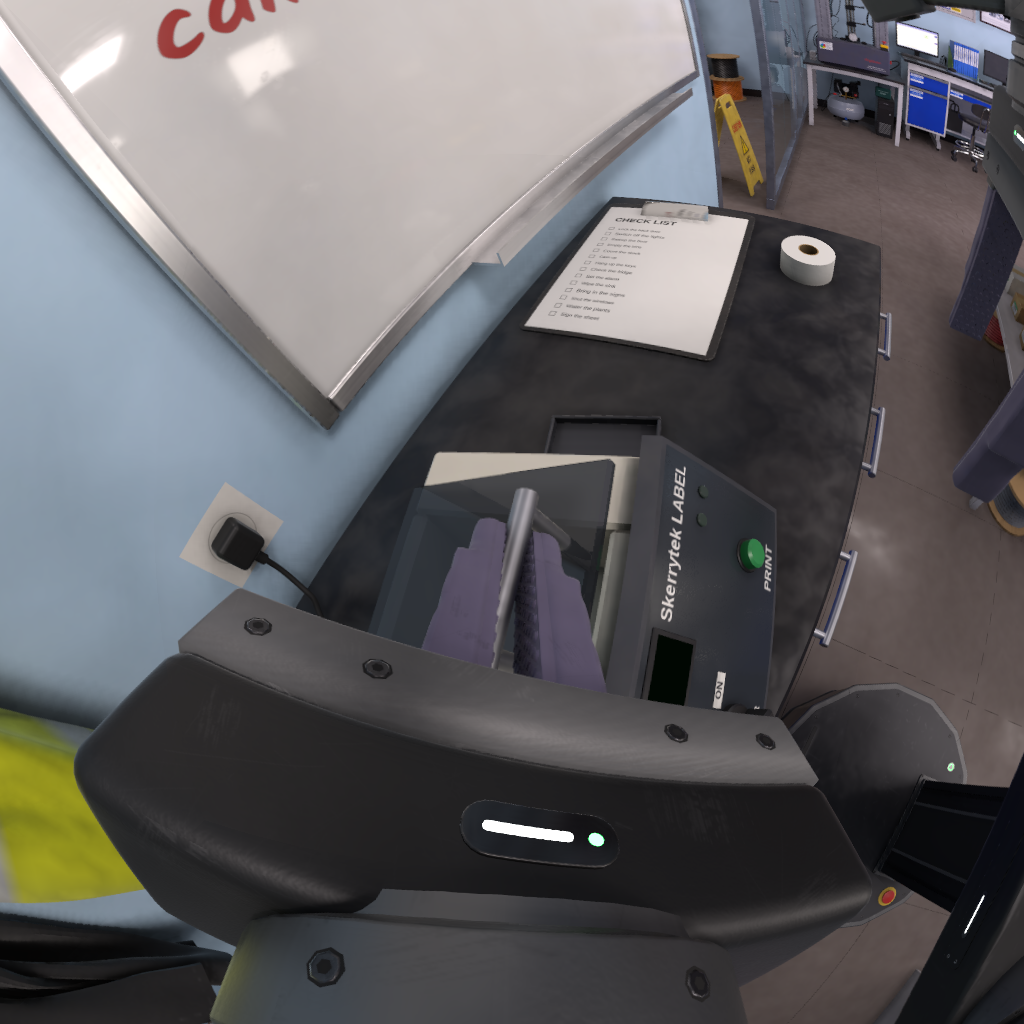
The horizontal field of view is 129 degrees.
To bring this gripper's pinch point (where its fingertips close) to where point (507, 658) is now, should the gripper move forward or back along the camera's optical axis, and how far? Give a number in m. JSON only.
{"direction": "back", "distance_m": 0.019}

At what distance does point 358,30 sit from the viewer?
0.21m

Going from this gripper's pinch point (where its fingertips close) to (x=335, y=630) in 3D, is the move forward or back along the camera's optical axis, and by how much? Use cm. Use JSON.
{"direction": "back", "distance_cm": 11.5}

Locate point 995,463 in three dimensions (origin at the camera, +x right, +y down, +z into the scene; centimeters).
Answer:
(19.9, -2.0, 11.0)

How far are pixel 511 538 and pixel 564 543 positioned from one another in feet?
0.12

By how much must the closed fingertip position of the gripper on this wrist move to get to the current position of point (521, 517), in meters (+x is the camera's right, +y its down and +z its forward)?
(0.004, -0.015, -0.006)

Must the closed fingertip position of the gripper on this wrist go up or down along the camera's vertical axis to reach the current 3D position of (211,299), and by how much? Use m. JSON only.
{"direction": "up", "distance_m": 0.169}

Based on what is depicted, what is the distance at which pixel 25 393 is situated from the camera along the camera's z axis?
16.9cm

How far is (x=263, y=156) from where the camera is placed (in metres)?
0.23

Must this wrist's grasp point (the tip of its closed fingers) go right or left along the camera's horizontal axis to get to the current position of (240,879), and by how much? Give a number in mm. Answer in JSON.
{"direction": "left", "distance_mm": 26}

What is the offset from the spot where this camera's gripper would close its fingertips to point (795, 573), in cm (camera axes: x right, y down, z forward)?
(21.0, 2.9, 10.6)

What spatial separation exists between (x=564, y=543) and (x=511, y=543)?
0.122ft

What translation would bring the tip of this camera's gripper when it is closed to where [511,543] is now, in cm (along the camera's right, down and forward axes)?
(0.0, -0.5, -1.0)

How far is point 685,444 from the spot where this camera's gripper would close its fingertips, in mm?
248

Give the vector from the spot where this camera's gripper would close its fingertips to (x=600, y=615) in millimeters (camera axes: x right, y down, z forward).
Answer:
(47, 38, 50)

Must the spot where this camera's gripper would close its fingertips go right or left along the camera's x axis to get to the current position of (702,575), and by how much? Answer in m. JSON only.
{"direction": "right", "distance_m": 0.104}

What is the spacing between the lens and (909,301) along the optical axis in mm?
1359

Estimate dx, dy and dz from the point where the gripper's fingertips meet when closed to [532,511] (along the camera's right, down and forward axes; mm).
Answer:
(9, -17, -3)

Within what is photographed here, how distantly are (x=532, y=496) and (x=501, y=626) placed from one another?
5.4 centimetres

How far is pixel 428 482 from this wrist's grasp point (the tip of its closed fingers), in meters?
0.15
